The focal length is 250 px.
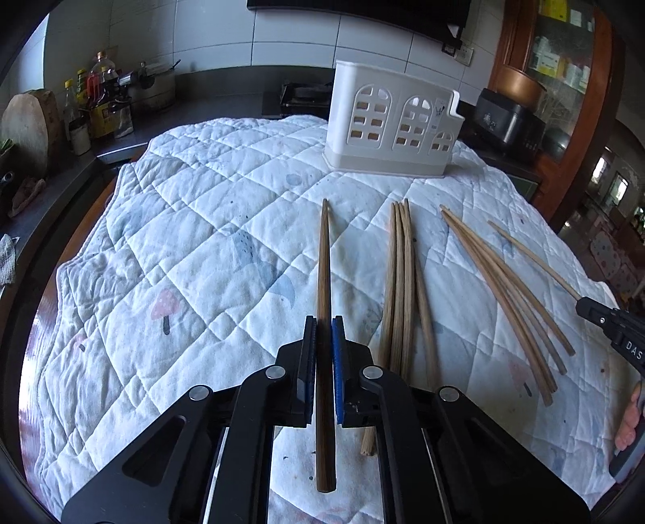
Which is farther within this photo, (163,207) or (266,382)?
(163,207)

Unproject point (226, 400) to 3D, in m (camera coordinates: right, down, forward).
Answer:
(-0.030, 0.043, 0.064)

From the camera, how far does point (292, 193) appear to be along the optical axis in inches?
10.18

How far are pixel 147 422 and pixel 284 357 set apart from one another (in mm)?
108

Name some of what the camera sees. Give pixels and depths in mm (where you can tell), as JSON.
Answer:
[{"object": "white utensil holder", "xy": [391, 121], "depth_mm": 265}, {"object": "dark wooden chopstick", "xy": [324, 261], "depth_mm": 167}, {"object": "round wooden block", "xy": [28, 125]}, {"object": "white quilted cloth", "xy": [202, 242], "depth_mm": 195}]

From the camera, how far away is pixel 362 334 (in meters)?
0.157

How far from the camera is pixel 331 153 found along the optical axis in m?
0.305

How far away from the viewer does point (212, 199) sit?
23.9 centimetres

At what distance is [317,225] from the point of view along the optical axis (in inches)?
8.91

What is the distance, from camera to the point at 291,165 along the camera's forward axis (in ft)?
0.998

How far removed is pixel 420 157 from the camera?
313 mm

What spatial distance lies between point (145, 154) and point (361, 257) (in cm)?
40.6

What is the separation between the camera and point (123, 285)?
153 millimetres

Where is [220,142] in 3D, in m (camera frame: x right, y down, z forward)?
(-0.170, -0.191, 0.346)

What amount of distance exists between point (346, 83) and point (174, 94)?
82.2 cm

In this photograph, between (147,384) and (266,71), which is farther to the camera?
(266,71)

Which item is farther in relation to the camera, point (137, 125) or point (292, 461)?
point (137, 125)

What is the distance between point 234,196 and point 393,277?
0.179 meters
